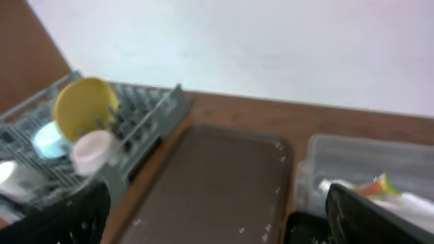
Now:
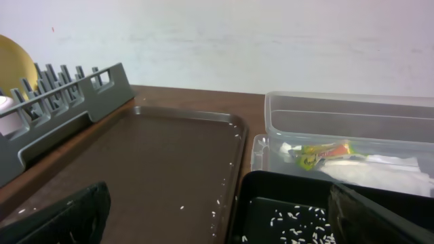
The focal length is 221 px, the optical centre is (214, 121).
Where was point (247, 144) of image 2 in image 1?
[292, 168]
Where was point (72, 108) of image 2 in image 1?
[150, 135]
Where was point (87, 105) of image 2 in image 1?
[159, 129]
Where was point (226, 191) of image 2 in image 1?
[274, 216]
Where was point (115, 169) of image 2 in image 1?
[190, 190]
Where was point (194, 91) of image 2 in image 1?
[243, 101]
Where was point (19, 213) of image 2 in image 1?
[135, 225]
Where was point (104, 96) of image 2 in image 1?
[170, 117]
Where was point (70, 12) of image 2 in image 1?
[130, 33]
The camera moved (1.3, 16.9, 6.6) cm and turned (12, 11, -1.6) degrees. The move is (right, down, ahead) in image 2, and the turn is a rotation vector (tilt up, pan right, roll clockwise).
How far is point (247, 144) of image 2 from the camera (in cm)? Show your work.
Match in image 1: (292, 168)
Lens distortion: small
Without the rotation = (292, 168) rotated by (-12, -11, 1.6) degrees = (248, 218)
Shift in y = 218 − 144 = 74 px
Pixels from centre = 218 − 121 = 97 px
Depth = (focal length × move down − pixels from centre × move ahead) ÷ shift = (221 × 16.9 − 97 × 6.6) ÷ 74 = (3734.9 − 640.2) ÷ 74 = 3094.7 ÷ 74 = 41.8 cm
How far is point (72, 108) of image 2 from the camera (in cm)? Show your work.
Match in image 1: (150, 135)
Lens distortion: small
Without the rotation = (150, 135) rotated by (-12, -11, 1.6) degrees = (96, 183)
Shift in y = 183 − 108 = 75 px
Pixels from centre = 183 − 121 = 62 px
Depth = (focal length × move down − pixels from centre × move ahead) ÷ shift = (221 × 16.9 − 62 × 6.6) ÷ 75 = (3734.9 − 409.2) ÷ 75 = 3325.7 ÷ 75 = 44.3 cm
